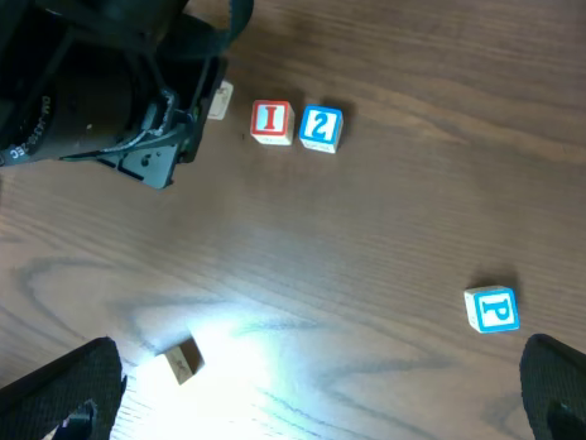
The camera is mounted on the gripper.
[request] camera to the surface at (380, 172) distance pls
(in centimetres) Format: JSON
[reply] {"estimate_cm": 35.1}
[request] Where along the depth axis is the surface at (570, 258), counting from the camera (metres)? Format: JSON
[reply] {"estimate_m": 0.318}
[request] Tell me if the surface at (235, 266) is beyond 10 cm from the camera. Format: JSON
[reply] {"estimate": true}
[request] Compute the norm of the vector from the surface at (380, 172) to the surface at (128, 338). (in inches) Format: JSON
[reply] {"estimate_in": 10.7}
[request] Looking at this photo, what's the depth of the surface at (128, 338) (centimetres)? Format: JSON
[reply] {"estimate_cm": 38.1}
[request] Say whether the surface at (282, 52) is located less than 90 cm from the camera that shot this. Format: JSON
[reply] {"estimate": true}
